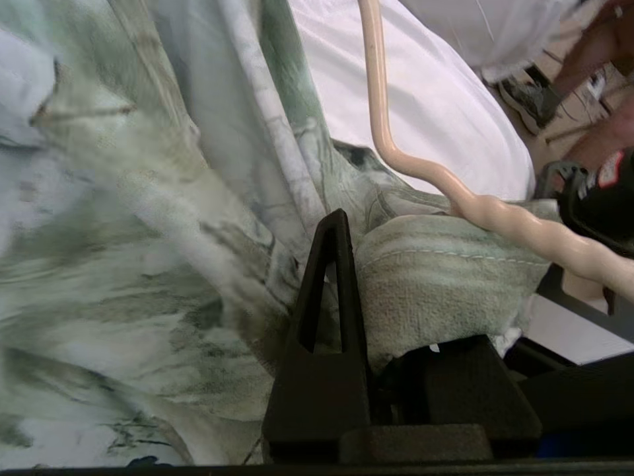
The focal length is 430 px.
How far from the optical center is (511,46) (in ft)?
3.018

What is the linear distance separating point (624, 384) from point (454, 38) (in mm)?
902

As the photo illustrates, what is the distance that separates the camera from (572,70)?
1448 millimetres

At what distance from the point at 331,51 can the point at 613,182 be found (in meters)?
0.316

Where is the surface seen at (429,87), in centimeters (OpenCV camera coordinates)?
(11.8, -15.7, 44.4)

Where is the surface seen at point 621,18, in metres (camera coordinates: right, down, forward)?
(0.934, -0.673, 1.283)

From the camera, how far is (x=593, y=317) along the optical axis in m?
0.416

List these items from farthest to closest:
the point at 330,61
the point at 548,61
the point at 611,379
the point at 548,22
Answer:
the point at 548,61 > the point at 548,22 > the point at 330,61 > the point at 611,379

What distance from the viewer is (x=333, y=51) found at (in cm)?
38.4

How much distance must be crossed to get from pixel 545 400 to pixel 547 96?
1577 mm

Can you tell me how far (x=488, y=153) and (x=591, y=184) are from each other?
0.117 meters

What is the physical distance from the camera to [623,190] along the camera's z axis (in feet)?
1.385

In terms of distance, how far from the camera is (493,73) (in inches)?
39.33

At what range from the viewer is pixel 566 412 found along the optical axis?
9.97 inches

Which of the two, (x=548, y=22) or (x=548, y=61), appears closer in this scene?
(x=548, y=22)

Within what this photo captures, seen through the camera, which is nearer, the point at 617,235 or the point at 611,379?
the point at 611,379

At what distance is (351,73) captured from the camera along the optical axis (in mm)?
382

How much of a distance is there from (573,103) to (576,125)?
13.7 centimetres

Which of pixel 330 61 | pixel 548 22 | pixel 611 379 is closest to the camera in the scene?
pixel 611 379

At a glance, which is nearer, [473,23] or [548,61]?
[473,23]

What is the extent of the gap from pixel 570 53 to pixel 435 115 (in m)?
1.375

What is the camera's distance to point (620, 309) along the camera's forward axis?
17.04 inches

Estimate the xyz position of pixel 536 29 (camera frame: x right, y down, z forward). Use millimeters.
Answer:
(458, -435, 879)
